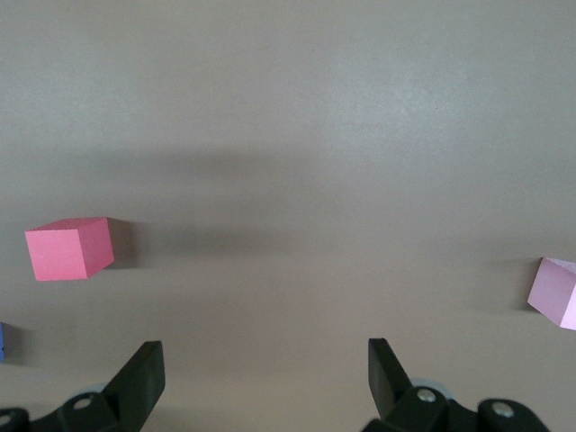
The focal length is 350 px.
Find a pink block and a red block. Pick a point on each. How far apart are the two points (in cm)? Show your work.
Pink block: at (556, 292), depth ≈ 39.1 cm
Red block: at (71, 248), depth ≈ 38.1 cm
Gap in the image plane ≈ 54.6 cm
Depth gap = 39.1 - 38.1 = 1.0 cm
Total distance = √(gap in the image plane² + depth gap²) = √(54.6² + 1.0²) = 54.6 cm
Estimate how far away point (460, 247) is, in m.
0.423
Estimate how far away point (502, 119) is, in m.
0.386
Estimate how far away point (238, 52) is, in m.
0.381
